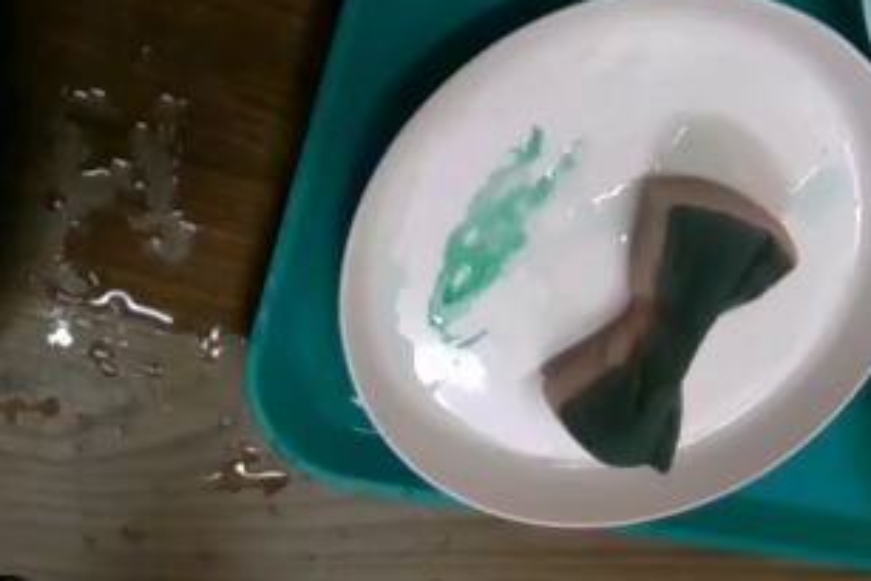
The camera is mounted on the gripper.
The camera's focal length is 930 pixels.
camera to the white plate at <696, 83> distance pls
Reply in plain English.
The z-distance from the camera to the white plate at <696, 83> is 10.8 inches.
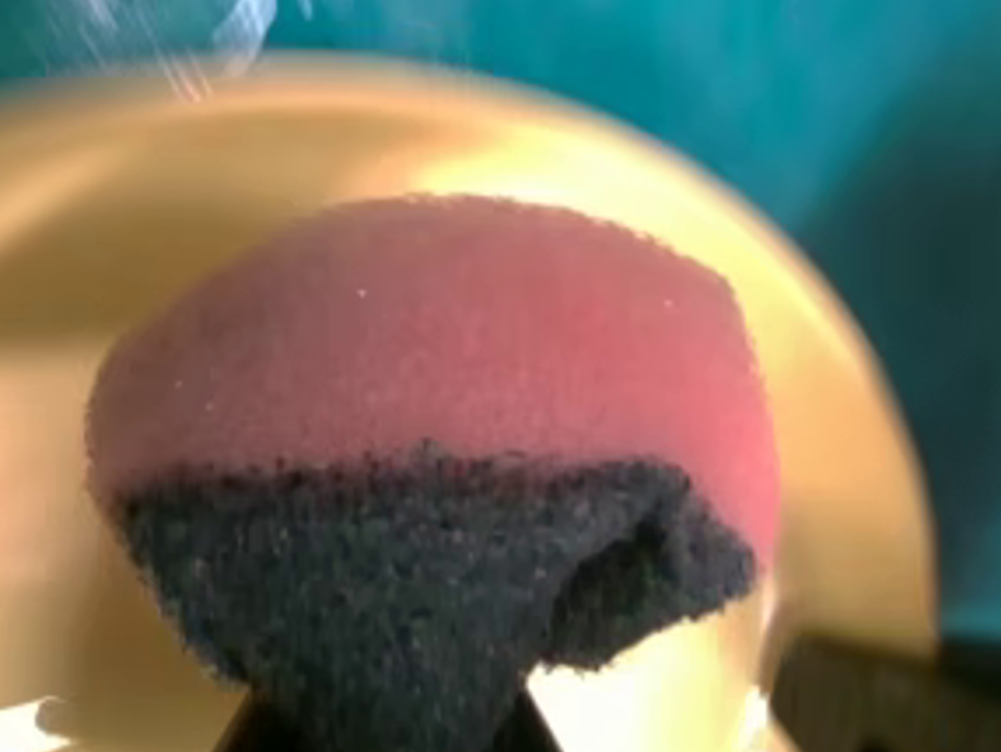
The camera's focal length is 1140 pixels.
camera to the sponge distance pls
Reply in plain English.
The z-distance from the camera to the sponge is 2.8 inches.
